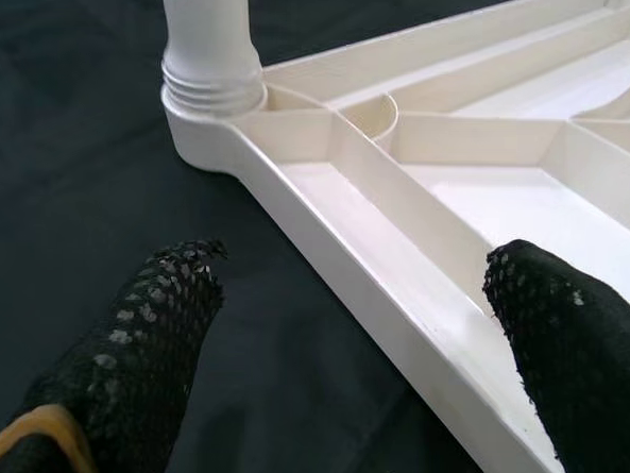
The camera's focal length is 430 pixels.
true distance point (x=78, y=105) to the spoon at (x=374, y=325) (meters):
Can't see any spoon
further back: point (x=223, y=457) or point (x=94, y=215):
point (x=94, y=215)
3D dist point (x=186, y=96) to point (x=610, y=409) (meters):
0.184
farther one between point (x=329, y=391) and the upturned white table at (x=482, y=189):
upturned white table at (x=482, y=189)
